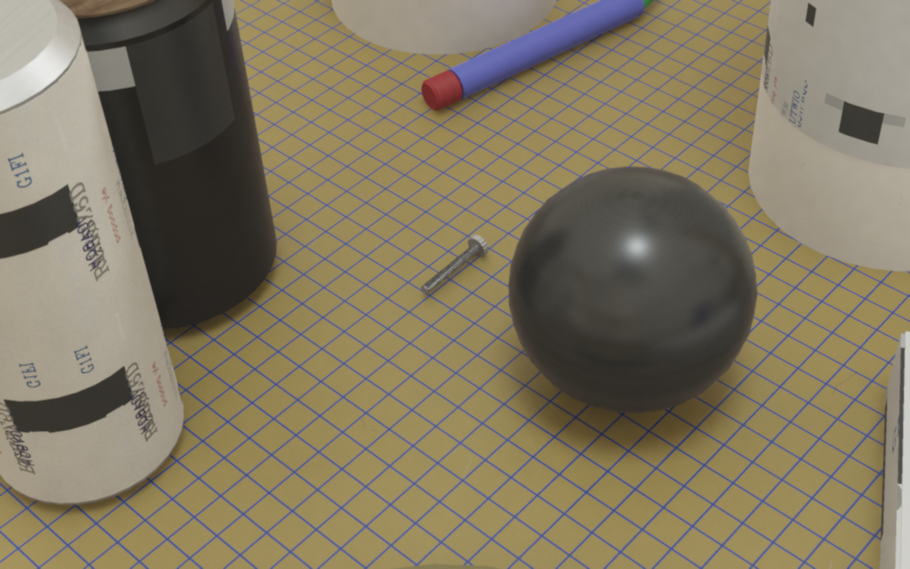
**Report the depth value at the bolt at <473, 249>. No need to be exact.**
About 0.43 metres

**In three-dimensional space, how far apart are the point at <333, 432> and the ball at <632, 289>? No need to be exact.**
About 0.10 metres

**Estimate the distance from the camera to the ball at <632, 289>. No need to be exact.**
About 0.34 metres

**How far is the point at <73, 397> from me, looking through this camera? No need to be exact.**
About 0.34 metres

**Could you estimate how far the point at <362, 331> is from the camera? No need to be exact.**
About 0.41 metres

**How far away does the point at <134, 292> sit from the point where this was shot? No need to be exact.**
About 0.34 metres

